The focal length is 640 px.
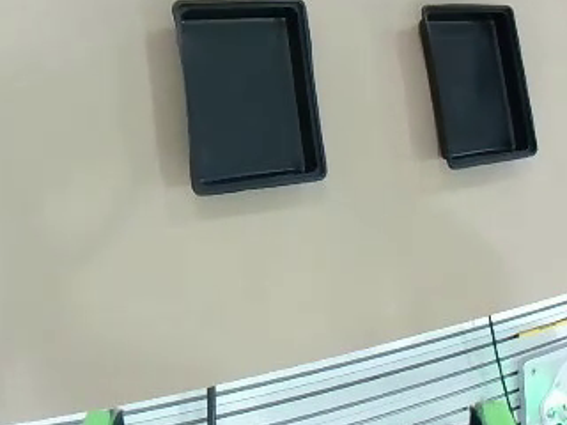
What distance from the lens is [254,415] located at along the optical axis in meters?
0.80

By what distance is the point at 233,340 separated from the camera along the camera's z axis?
640mm

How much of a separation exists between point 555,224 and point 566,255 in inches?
1.89

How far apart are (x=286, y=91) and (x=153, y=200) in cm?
17.8

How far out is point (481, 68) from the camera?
74.5 centimetres

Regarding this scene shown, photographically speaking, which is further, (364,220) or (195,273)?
(364,220)

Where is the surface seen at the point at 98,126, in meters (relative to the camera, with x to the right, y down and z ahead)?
(-0.178, -0.083, 0.593)

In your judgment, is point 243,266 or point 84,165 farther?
point 243,266

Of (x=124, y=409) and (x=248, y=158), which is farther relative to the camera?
(x=124, y=409)

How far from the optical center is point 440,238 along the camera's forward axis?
72.5cm

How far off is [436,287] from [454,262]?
0.04 metres

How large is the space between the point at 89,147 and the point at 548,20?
0.61 metres

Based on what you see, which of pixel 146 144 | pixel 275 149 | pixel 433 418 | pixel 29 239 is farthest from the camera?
pixel 433 418

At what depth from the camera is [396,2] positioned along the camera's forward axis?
0.70 m

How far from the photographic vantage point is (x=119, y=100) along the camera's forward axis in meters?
0.60

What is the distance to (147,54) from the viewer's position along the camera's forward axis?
1.997 feet

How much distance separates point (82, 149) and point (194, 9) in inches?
6.83

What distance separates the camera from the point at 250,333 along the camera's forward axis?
647 mm

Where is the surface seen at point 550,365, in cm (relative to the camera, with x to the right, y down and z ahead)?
(43.1, 24.8, 95.2)

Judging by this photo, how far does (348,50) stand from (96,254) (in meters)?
0.34

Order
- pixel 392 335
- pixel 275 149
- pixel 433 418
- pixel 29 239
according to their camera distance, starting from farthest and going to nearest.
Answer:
pixel 433 418
pixel 392 335
pixel 275 149
pixel 29 239

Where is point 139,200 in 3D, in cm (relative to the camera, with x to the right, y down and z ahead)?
(-14.0, -1.1, 60.8)

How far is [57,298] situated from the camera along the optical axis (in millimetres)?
581
